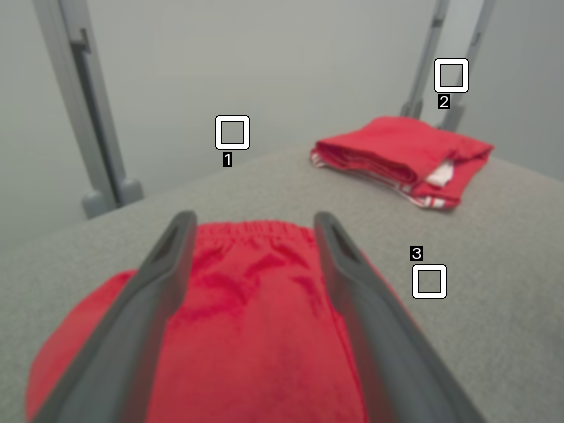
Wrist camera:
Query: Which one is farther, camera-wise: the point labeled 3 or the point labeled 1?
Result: The point labeled 1
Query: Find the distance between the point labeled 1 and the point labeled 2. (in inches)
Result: 37.3 inches
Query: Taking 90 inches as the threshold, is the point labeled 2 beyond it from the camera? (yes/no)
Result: No
